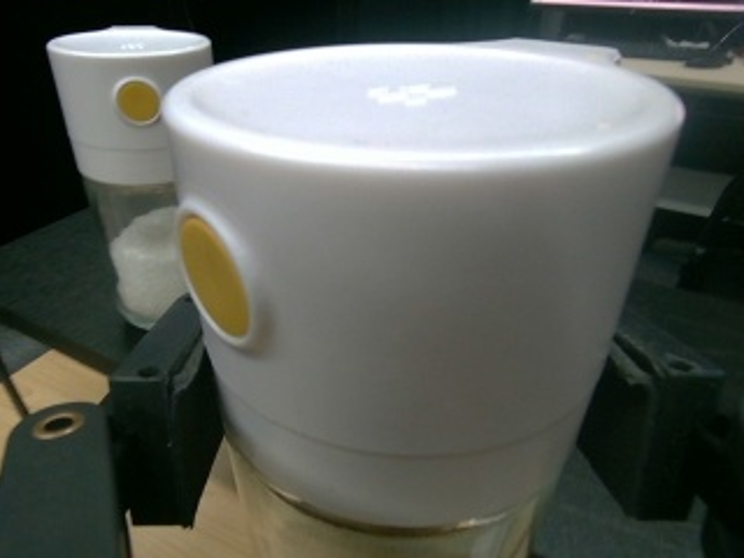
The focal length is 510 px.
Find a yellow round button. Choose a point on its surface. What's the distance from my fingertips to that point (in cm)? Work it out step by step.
Where the fingertips would meet: at (383, 308), depth ≈ 11.2 cm
Yellow round button: at (136, 96), depth ≈ 16.9 cm
Ahead = object depth - fingertip depth = 16.9 - 11.2 = 5.7 cm
Right of the fingertips ≈ -7.9 cm
Down from the fingertips ≈ -6.8 cm
Straight-line distance = sqrt(ahead^2 + right^2 + down^2) = sqrt(5.7^2 + (-7.9)^2 + (-6.8)^2) = 11.9 cm
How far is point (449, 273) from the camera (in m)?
0.046
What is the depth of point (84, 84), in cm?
16.8
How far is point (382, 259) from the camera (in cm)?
4.6
